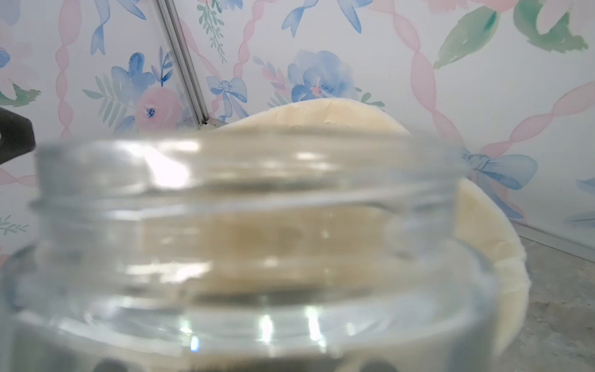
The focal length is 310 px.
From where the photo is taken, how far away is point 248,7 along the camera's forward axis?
62.4 cm

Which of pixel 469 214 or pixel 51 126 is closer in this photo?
pixel 469 214

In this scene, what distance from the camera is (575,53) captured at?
0.427 metres

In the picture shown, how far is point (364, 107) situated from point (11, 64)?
62.6cm

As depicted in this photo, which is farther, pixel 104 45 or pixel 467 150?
pixel 104 45

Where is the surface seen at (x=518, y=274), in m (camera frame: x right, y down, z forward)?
(0.116, 0.045, 0.180)

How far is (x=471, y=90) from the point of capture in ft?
1.660

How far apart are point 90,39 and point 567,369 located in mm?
933

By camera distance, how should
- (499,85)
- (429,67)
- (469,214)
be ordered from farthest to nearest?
(429,67)
(499,85)
(469,214)

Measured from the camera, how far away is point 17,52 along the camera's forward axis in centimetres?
50.2

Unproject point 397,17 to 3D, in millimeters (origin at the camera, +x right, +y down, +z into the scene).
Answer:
(144, -232, 502)

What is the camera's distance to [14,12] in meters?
0.486

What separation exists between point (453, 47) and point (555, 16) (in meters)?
0.103

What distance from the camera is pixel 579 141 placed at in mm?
474

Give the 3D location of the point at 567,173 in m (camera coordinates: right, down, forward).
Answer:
(0.380, -0.014, 0.504)

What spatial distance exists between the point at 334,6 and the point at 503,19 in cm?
23.4

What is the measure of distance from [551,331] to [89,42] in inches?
35.95

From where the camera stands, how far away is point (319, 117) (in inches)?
12.71

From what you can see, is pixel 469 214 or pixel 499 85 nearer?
pixel 469 214

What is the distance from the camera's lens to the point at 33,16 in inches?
20.10

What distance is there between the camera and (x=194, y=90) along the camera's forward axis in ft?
2.804

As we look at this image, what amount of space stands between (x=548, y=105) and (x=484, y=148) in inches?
3.70

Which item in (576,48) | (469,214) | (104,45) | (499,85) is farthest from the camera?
(104,45)
